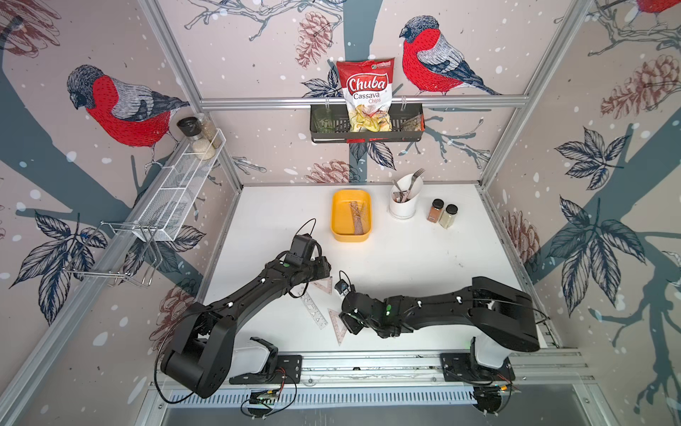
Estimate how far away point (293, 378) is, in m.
0.729
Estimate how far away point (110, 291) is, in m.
0.621
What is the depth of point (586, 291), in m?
0.748
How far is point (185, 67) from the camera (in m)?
0.846
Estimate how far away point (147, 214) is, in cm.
67.7
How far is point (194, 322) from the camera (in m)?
0.431
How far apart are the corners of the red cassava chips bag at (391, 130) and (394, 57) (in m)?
0.223
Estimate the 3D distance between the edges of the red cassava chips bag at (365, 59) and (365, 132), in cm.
21.9
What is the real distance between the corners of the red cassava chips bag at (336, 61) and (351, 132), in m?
0.221
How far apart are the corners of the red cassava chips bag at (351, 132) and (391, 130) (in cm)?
13.9
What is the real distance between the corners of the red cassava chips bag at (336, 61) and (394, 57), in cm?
18.4
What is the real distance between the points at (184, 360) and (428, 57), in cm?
102.5
